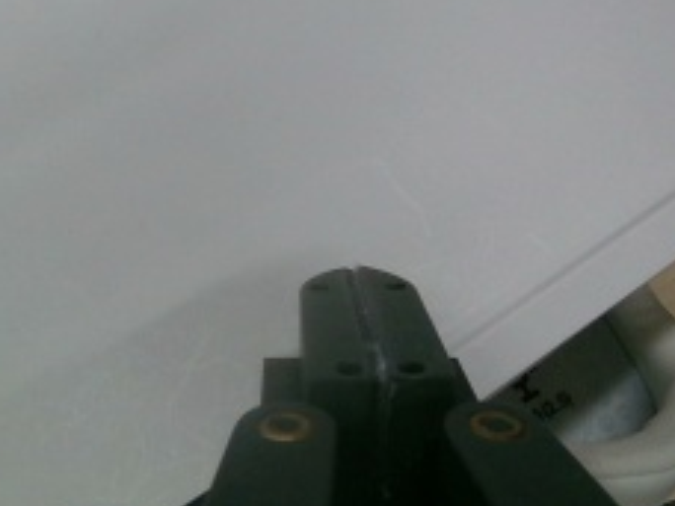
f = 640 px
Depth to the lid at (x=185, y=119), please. 129 millimeters
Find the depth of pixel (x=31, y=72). 129 millimeters
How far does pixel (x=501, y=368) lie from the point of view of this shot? 113 millimeters
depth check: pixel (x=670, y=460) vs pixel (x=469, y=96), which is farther Pixel (x=670, y=460)
